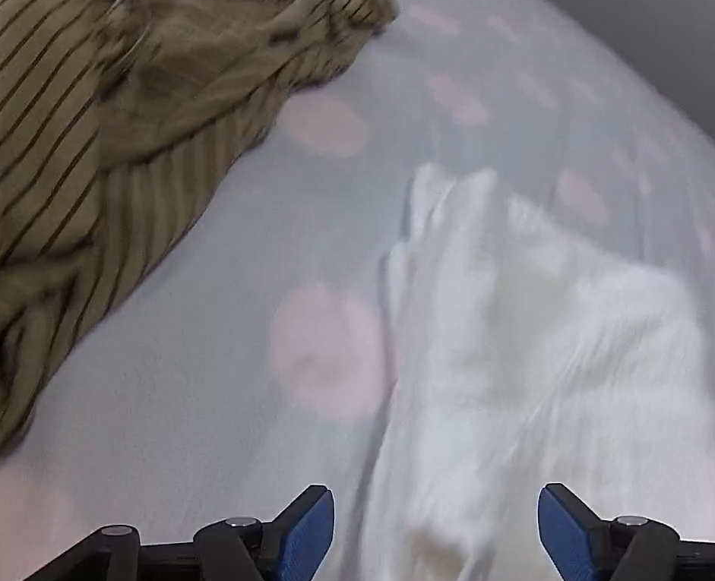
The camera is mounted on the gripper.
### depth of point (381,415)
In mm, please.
243

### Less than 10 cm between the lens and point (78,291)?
no

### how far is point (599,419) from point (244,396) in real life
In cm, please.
16.8

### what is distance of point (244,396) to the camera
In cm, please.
22.5

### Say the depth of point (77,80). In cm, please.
20.5

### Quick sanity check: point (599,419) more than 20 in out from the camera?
no

